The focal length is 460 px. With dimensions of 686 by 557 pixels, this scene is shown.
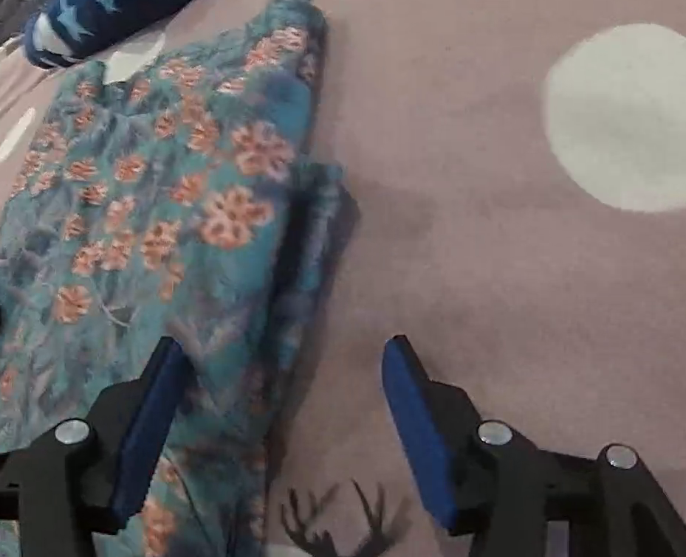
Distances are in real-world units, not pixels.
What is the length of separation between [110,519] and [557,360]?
3.96 inches

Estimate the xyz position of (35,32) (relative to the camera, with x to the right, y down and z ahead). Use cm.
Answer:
(-36.3, -29.1, 39.2)

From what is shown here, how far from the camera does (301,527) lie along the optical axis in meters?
0.12

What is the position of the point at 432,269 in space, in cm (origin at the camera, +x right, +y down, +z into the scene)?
(2.6, -0.2, 12.8)

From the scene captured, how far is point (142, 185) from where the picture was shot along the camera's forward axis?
176 millimetres

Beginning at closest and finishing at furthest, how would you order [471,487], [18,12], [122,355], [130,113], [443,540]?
[471,487]
[443,540]
[122,355]
[130,113]
[18,12]

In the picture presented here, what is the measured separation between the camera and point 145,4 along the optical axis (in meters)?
0.29

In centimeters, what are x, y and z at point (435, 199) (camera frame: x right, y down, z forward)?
(2.9, -2.4, 13.6)

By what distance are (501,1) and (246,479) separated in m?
0.20

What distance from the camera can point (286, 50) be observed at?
0.595 feet

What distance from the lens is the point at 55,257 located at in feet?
0.59

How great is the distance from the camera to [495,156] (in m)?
0.13

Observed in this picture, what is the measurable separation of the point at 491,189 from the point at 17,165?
39.0cm

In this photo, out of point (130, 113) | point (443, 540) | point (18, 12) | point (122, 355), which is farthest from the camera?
point (18, 12)

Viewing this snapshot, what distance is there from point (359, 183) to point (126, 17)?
297 mm

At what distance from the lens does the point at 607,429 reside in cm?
8.9

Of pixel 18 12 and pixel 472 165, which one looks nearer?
pixel 472 165

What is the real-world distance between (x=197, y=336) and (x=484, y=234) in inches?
3.30

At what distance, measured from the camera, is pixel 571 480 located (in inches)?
2.83

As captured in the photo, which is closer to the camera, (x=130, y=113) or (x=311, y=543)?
(x=311, y=543)

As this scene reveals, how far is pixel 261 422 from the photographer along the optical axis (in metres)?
0.12

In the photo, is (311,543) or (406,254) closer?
(311,543)

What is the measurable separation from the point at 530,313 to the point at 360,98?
10.7 cm
